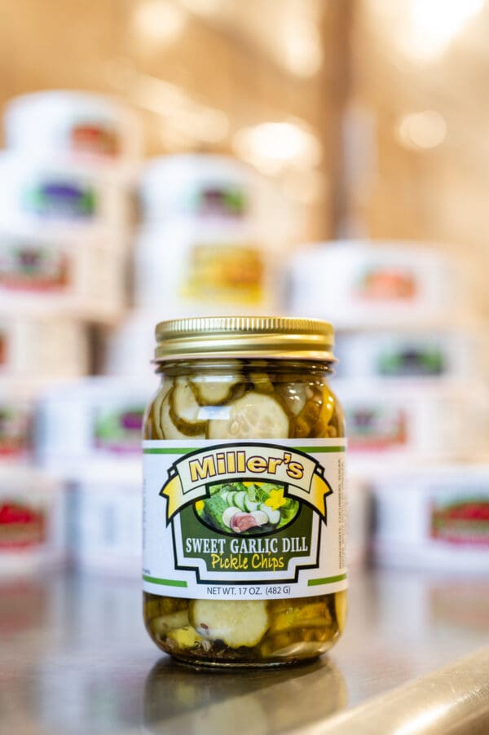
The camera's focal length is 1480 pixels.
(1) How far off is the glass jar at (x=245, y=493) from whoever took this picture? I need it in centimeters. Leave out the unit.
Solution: 57.4
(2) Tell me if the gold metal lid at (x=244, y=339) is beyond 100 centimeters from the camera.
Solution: no
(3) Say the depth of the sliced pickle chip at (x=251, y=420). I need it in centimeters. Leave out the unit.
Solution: 57.9
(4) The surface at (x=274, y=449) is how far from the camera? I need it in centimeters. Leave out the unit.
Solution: 57.6
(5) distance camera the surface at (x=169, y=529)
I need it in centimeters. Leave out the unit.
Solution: 58.6
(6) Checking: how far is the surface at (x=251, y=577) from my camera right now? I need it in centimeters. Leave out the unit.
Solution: 57.2
